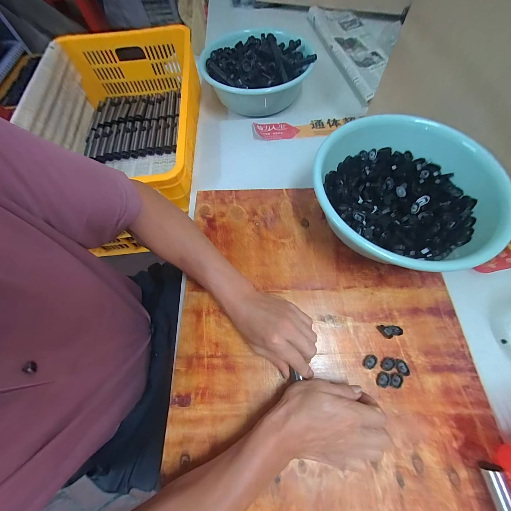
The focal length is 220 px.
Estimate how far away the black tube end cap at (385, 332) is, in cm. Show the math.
Endpoints: (376, 328), (395, 328)
Real span ≈ 3.0 cm
Apparent span = 395 - 376 = 19 px
Depth = focal length × real span / apparent span = 220 × 3.0 / 19 = 34.7 cm
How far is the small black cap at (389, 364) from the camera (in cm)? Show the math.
Endpoints: (380, 364), (396, 364)
Real span ≈ 2.5 cm
Apparent span = 396 - 380 = 16 px
Depth = focal length × real span / apparent span = 220 × 2.5 / 16 = 34.4 cm
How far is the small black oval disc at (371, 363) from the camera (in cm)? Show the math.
Endpoints: (370, 354), (370, 370)
Real span ≈ 2.4 cm
Apparent span = 370 - 354 = 16 px
Depth = focal length × real span / apparent span = 220 × 2.4 / 16 = 33.0 cm
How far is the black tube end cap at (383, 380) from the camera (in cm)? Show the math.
Endpoints: (382, 371), (382, 388)
Real span ≈ 2.5 cm
Apparent span = 388 - 371 = 17 px
Depth = focal length × real span / apparent span = 220 × 2.5 / 17 = 32.4 cm
